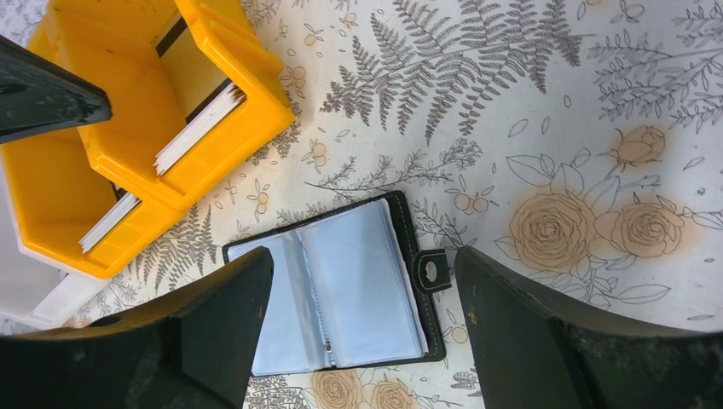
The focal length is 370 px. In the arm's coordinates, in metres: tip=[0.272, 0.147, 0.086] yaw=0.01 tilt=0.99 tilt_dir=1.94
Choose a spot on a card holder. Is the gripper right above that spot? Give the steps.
Card holder: pixel (428, 283)
Where the gripper would land: (428, 242)
Error right in the picture ~ 0.001 m
Error up in the picture ~ -0.024 m
Picture right, in the arm's axes = (cos(yaw), sin(yaw)) = (cos(0.01), sin(0.01)) = (1.000, 0.010)
Picture up, in the arm's axes = (-sin(yaw), cos(yaw)) = (-0.010, 1.000)
Move = error right * picture right + error up * picture up = 0.001 * (1.000, 0.010) + (-0.024) * (-0.010, 1.000) = (0.001, -0.024) m
New position = tip + move = (0.272, 0.147) + (0.001, -0.024) = (0.273, 0.123) m
Length of the move = sqrt(0.001**2 + (-0.024)**2) = 0.024 m
Lined up (within 0.02 m)? 0.024 >= 0.02, so no
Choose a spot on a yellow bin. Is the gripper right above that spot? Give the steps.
Yellow bin: pixel (94, 36)
Where the gripper would land: (428, 242)
Error right in the picture ~ -0.246 m
Error up in the picture ~ 0.156 m
Picture right, in the arm's axes = (cos(yaw), sin(yaw)) = (cos(0.01), sin(0.01)) = (1.000, 0.010)
Picture up, in the arm's axes = (-sin(yaw), cos(yaw)) = (-0.010, 1.000)
Move = error right * picture right + error up * picture up = -0.246 * (1.000, 0.010) + 0.156 * (-0.010, 1.000) = (-0.248, 0.154) m
New position = tip + move = (0.272, 0.147) + (-0.248, 0.154) = (0.024, 0.301) m
Length of the move = sqrt((-0.248)**2 + 0.154**2) = 0.292 m
Lined up (within 0.02 m)? 0.292 >= 0.02, so no
